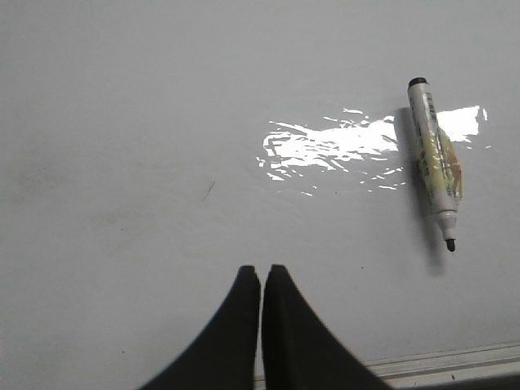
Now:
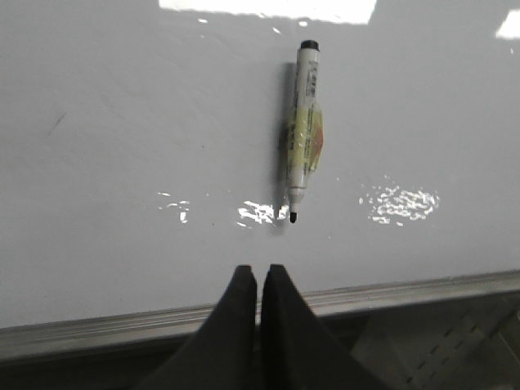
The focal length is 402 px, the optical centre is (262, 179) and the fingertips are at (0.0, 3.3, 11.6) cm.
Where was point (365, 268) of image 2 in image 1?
out of view
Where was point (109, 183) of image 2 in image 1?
[255, 236]
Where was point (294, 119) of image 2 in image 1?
[421, 147]
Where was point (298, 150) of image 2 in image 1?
[434, 173]
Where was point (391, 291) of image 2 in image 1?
out of view
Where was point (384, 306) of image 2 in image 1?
out of view
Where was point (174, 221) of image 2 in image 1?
[322, 267]
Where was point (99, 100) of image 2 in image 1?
[240, 168]
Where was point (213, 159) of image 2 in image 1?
[349, 203]
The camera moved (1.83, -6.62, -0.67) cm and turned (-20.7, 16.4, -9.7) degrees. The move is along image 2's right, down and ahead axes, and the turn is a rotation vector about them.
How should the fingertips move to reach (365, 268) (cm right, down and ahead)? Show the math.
In image 1: out of view, so can't triangulate
Estimated depth ≈ 29.7 cm
Right of the camera = (x - centre x) × depth / focal length = (365 - 262) × 29.7 / 402 = 7.6 cm
Down from the camera = (y - centre y) × depth / focal length = (268 - 179) × 29.7 / 402 = 6.6 cm
From the fingertips = (right, down, depth) - fingertips = (7.6, 6.6, 29.7) - (0.0, 3.3, 11.6) = (7.6, 3.3, 18.1) cm
Is that point where the fingertips would close? no
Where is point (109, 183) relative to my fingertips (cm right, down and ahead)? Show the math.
In image 1: (255, 236)
Lens distortion: small
Corrected for the turn = (255, 236) rotated by (20.7, -16.4, 9.7) degrees = (137, 75)
Parallax in y = 75 - 183 = -108 px
Pixels from centre = 75 - 179 = -104 px
Depth = (focal length × move down - pixels from centre × move ahead) / parallax = (402 × (-6.62) - (-104) × (-0.67)) / (-108) = (-2661.24 - 69.68) / (-108) = -2730.92 / (-108) = 25.3 cm
Right of the camera = (x - centre x) × depth / focal length = (109 - 262) × 25.3 / 402 = -9.6 cm
Down from the camera = (y - centre y) × depth / focal length = (183 - 179) × 25.3 / 402 = 0.3 cm
From the fingertips = (right, down, depth) - fingertips = (-9.6, 0.3, 25.3) - (0.0, 3.3, 11.6) = (-9.6, -3.0, 13.7) cm
Is that point where the fingertips would close? no
